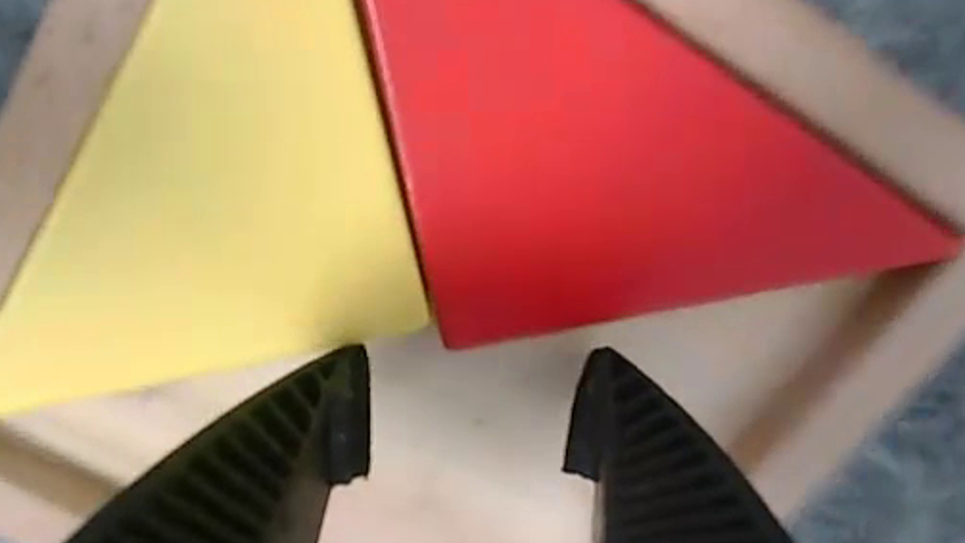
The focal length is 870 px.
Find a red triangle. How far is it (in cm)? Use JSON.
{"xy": [595, 175], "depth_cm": 12.5}
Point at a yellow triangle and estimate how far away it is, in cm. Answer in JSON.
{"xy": [225, 225], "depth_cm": 13.0}
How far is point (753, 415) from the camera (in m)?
0.140
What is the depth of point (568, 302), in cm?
13.2
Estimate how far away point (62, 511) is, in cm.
14.5
